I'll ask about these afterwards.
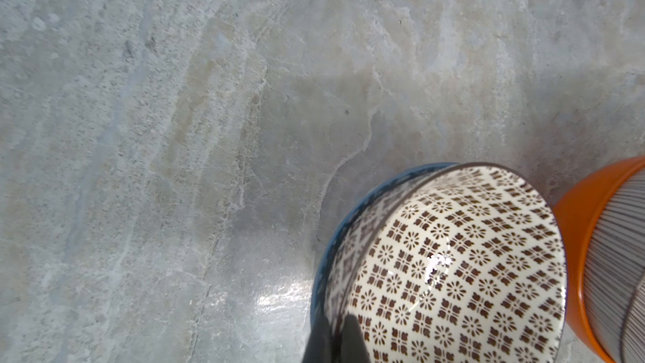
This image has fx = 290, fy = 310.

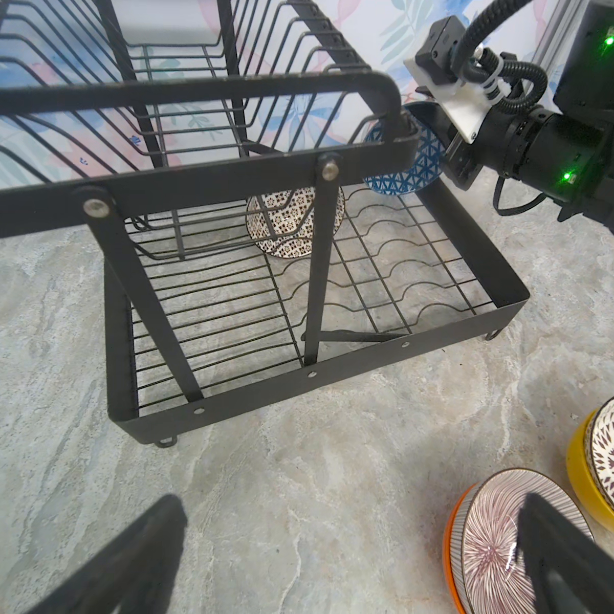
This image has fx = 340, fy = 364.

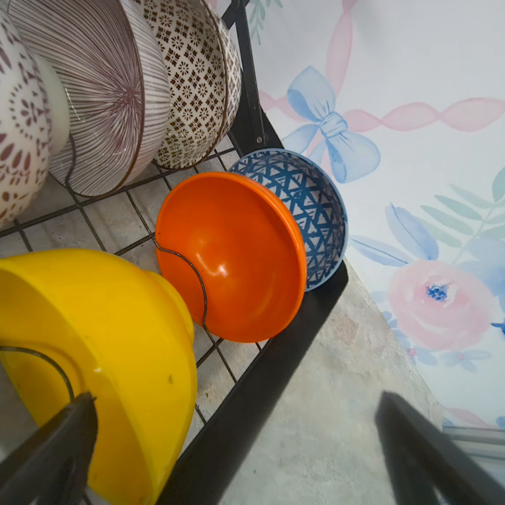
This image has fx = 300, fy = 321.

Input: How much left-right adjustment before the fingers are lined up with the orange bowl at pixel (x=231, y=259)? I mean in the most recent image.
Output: Left 0.003 m.
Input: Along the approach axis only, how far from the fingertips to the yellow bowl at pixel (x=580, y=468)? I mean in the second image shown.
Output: 0.148 m.
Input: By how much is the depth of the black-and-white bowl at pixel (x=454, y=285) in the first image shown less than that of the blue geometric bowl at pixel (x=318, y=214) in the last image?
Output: 0.120 m.
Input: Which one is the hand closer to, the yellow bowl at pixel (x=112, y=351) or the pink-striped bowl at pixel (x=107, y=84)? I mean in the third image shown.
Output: The yellow bowl.
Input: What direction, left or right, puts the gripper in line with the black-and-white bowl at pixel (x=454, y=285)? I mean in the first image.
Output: Right.
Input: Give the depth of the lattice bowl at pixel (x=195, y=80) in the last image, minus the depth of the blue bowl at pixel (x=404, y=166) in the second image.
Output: 0.069 m.
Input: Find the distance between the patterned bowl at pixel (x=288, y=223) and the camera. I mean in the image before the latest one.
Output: 0.445 m.
